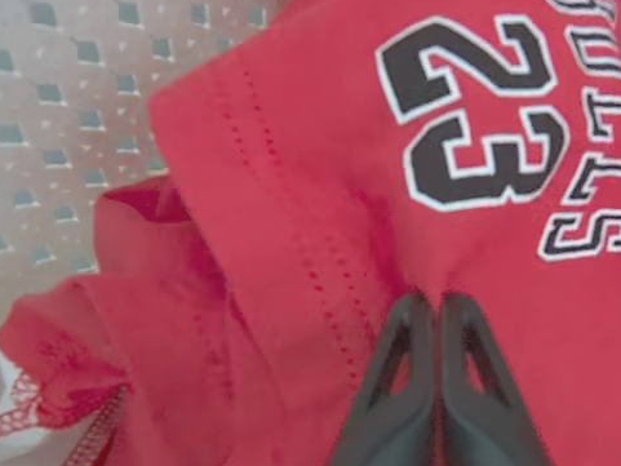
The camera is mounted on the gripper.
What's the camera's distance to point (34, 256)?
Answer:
About 19.8 cm
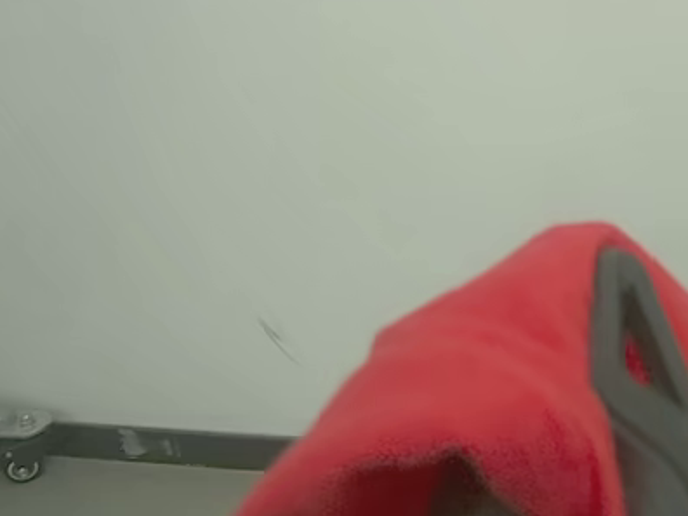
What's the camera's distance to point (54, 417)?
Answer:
About 111.0 cm
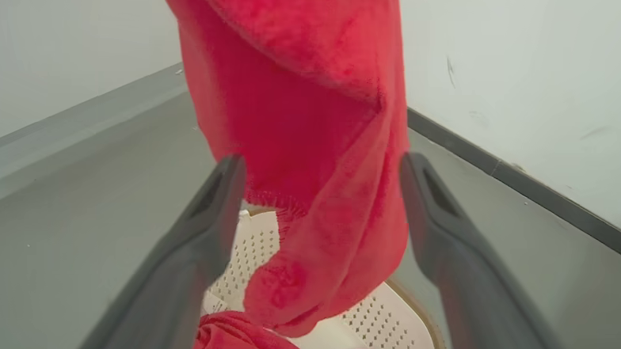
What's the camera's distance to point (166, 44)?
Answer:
About 79.2 cm
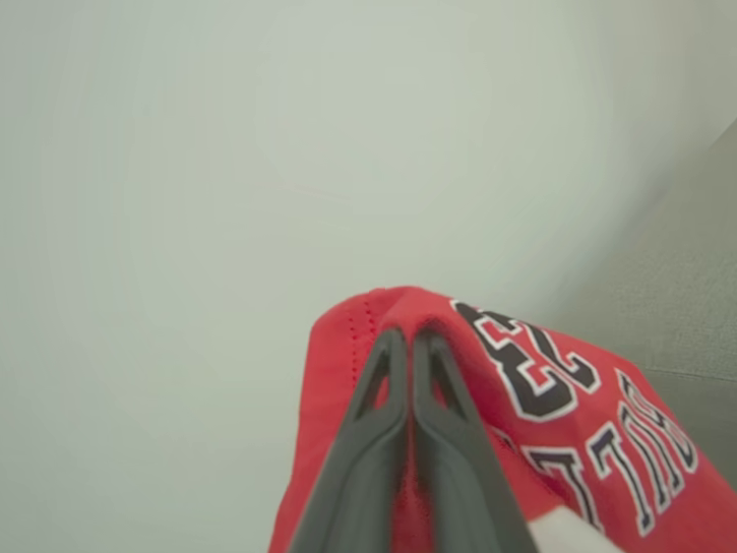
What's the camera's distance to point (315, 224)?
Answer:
About 74.8 cm
